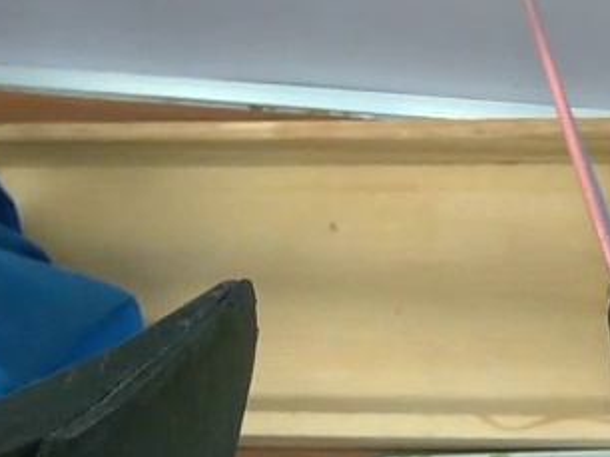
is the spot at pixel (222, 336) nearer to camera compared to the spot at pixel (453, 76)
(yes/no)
yes
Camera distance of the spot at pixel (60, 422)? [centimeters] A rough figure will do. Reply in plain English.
9 cm from the camera.
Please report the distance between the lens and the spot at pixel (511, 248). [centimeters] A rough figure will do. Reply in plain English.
59 cm from the camera.
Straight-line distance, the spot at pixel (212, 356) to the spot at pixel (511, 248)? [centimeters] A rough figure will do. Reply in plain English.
roughly 49 cm
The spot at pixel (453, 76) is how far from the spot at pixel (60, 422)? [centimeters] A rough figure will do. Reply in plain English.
Best guess: 60 cm.
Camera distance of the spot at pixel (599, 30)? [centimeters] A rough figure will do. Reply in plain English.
55 cm.
